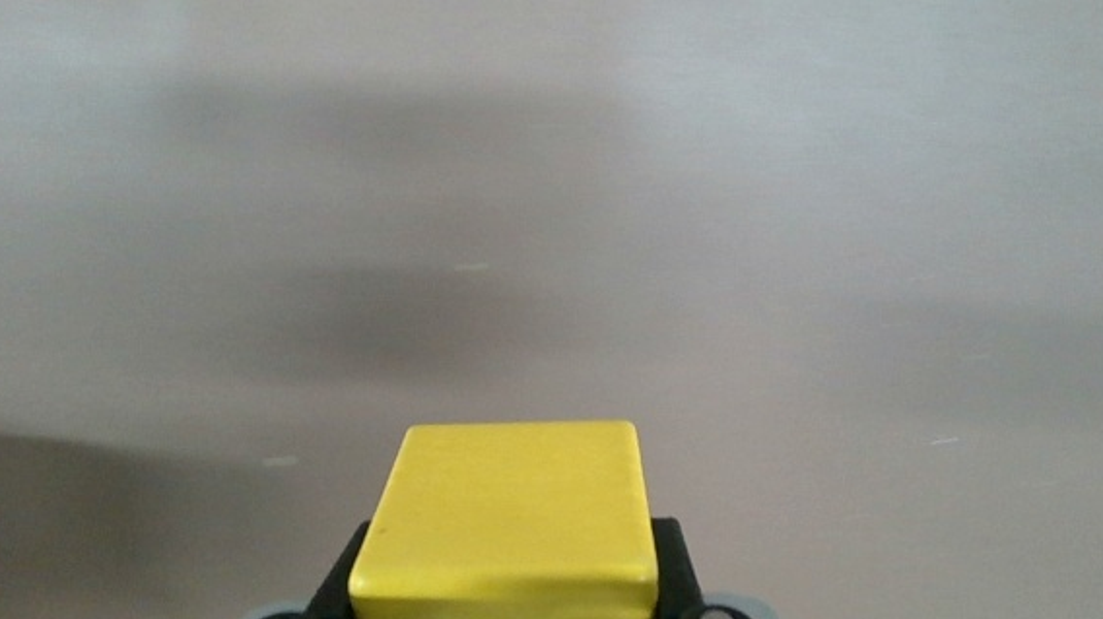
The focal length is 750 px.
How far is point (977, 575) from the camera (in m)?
0.399
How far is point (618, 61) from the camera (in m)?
0.350
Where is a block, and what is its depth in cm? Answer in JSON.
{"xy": [505, 583], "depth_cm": 12.0}
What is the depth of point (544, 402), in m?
0.391
